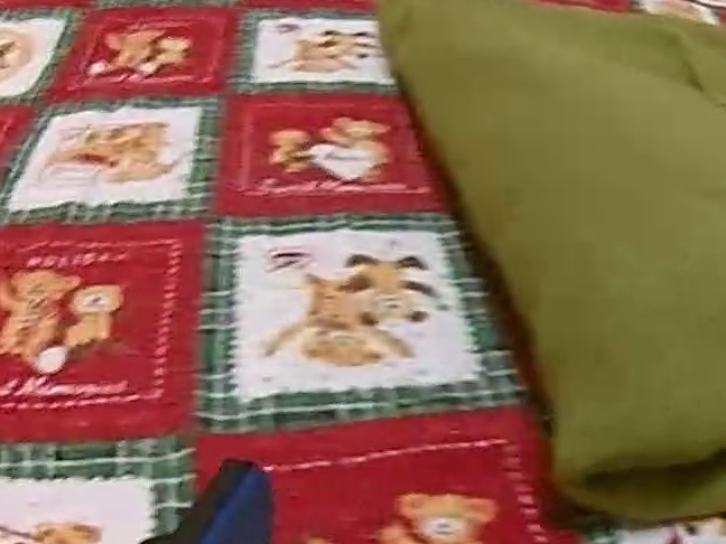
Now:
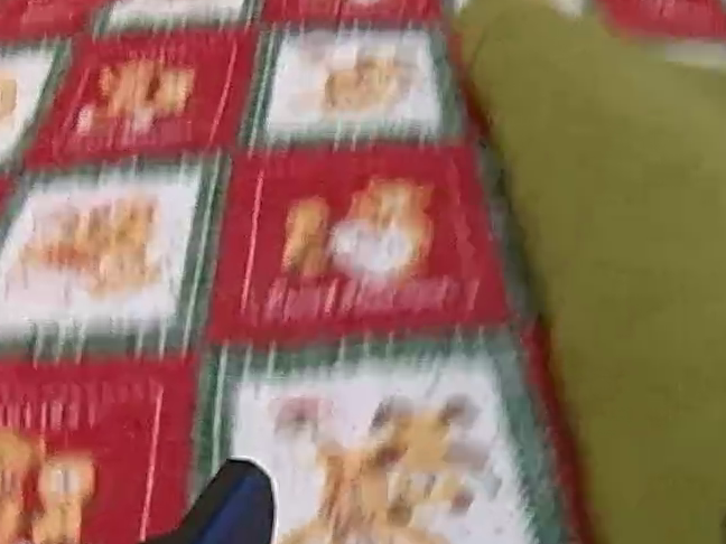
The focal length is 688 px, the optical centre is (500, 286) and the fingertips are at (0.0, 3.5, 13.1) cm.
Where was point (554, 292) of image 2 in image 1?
[467, 196]
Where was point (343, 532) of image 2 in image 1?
[325, 329]
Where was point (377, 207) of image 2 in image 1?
[344, 134]
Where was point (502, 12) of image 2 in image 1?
[421, 0]
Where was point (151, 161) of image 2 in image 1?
[157, 98]
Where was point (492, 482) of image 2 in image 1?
[440, 307]
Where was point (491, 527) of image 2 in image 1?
[441, 334]
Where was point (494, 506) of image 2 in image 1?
[443, 321]
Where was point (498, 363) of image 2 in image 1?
[442, 236]
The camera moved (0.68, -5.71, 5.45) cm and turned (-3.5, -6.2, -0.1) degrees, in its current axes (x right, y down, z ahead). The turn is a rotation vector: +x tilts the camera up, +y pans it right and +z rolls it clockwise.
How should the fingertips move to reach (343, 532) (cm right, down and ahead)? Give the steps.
In image 1: (325, 329)
Lens distortion: significant, but it mostly cancels in the depth
Without the rotation = (325, 329) rotated by (3.5, 6.2, 0.1) degrees = (403, 286)
Shift in y = 286 − 532 = -246 px
Pixels from centre = 286 − 286 = 0 px
Depth = (focal length × move down − pixels from centre × move ahead) ÷ shift = (688 × (-5.71) − 0 × 5.45) ÷ (-246) = (-3928.48 − 0) ÷ (-246) = -3928.48 ÷ (-246) = 16.0 cm
Right of the camera ≈ -3.9 cm
Down from the camera ≈ 6.1 cm
From the fingertips = (right, down, depth) − fingertips = (-3.9, 6.1, 16.0) − (0.0, 3.5, 13.1) = (-3.9, 2.6, 2.9) cm
Between the fingers? no
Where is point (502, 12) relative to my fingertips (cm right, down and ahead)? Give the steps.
In image 1: (421, 0)
Lens distortion: too large to triangulate
Estimated depth ≈ 28.0 cm
Right of the camera ≈ 0.1 cm
Down from the camera ≈ -11.8 cm
From the fingertips = (right, down, depth) − fingertips = (0.1, -11.8, 28.0) − (0.0, 3.5, 13.1) = (0.1, -15.3, 14.9) cm
Between the fingers? no
